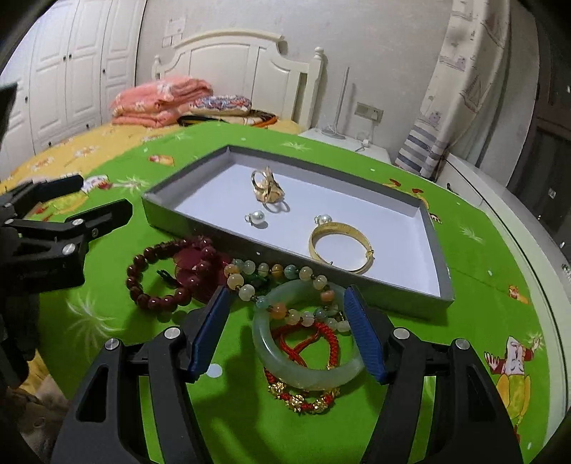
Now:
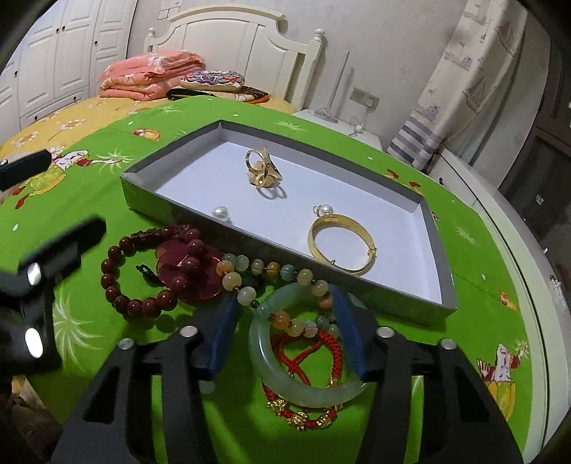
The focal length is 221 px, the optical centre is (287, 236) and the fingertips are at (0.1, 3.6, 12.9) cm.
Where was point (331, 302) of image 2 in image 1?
[332, 296]
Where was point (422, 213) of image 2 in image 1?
[421, 216]
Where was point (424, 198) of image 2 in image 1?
[423, 202]
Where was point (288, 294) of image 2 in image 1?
[289, 290]
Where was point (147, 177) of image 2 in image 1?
[165, 197]
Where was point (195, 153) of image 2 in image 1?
[207, 176]
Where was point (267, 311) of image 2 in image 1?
[264, 303]
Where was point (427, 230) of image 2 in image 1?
[426, 231]
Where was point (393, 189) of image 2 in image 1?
[393, 196]
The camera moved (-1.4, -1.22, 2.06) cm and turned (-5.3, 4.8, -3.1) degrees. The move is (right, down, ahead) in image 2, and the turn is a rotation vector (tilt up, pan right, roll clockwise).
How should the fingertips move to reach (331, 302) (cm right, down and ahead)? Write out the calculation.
Same point in image 1: (332, 296)
Lens distortion: small
Corrected for the turn = (332, 296) rotated by (5.3, -4.8, 3.1) degrees = (310, 276)
Disparity in y = 276 - 302 = -26 px
Pixels from centre = 276 - 236 = 40 px
Depth = (focal length · move down - pixels from centre · move ahead) / disparity = (221 · (-1.22) - 40 · 2.06) / (-26) = (-269.62 - 82.4) / (-26) = -352.02 / (-26) = 13.5 cm
Right of the camera ≈ 2.8 cm
Down from the camera ≈ 4.3 cm
From the fingertips = (right, down, depth) - fingertips = (2.8, 4.3, 13.5) - (0.1, 3.6, 12.9) = (2.7, 0.7, 0.6) cm
Between the fingers? maybe
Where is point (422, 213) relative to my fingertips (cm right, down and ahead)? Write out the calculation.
Same point in image 1: (421, 216)
Lens distortion: large, but it has little effect on this depth
Corrected for the turn = (421, 216) rotated by (5.3, -4.8, 3.1) degrees = (400, 203)
Disparity in x = 400 - 422 = -22 px
Pixels from centre = 400 - 287 = 113 px
Depth = (focal length · move right - pixels from centre · move ahead) / disparity = (221 · (-1.4) - 113 · 2.06) / (-22) = (-309.4 - 232.78) / (-22) = -542.18 / (-22) = 24.6 cm
Right of the camera ≈ 17.5 cm
Down from the camera ≈ -2.9 cm
From the fingertips = (right, down, depth) - fingertips = (17.5, -2.9, 24.6) - (0.1, 3.6, 12.9) = (17.4, -6.5, 11.7) cm
Between the fingers? no
